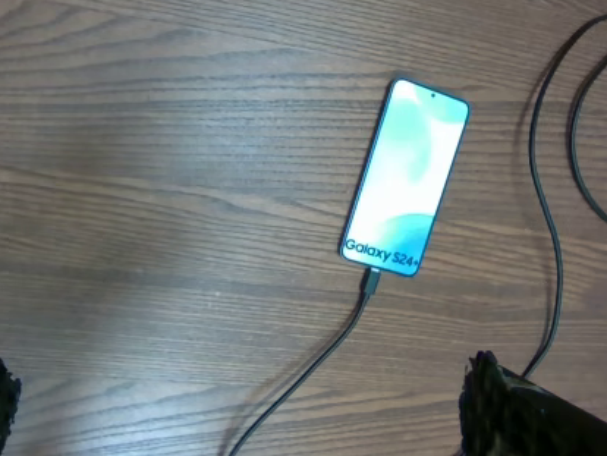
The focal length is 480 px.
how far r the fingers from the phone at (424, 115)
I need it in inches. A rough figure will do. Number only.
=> 14
